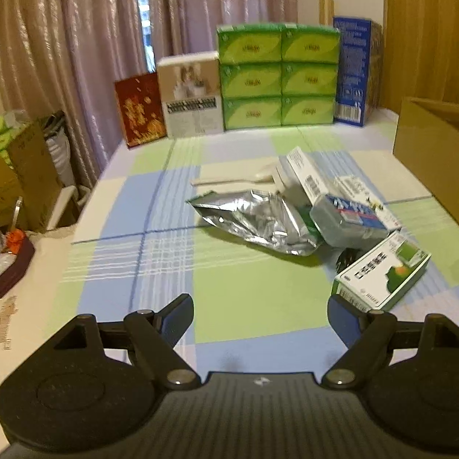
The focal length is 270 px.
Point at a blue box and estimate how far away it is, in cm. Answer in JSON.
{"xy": [355, 69], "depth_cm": 52.7}
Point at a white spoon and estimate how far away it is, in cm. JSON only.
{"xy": [230, 179], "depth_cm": 43.8}
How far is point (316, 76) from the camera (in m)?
0.53
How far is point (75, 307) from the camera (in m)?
0.26
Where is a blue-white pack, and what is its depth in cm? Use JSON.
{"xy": [347, 219], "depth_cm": 26.0}
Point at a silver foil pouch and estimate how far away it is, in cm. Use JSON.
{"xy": [256, 219], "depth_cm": 32.8}
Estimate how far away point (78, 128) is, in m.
1.19
